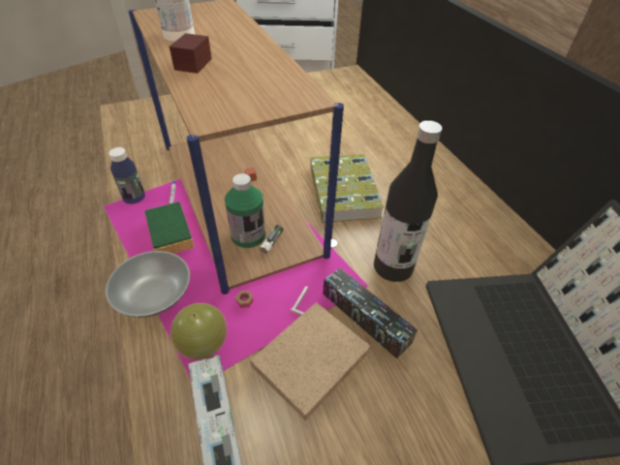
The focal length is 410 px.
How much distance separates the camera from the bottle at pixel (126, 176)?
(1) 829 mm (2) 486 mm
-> 1
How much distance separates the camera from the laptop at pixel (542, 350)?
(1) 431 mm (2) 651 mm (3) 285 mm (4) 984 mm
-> 2
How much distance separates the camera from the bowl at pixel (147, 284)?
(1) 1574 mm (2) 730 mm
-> 2
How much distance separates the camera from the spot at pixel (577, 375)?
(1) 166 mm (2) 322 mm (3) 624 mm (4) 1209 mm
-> 3
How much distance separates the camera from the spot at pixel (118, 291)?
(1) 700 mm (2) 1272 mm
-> 1
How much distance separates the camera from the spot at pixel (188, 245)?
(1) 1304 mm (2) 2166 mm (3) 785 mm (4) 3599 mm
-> 3
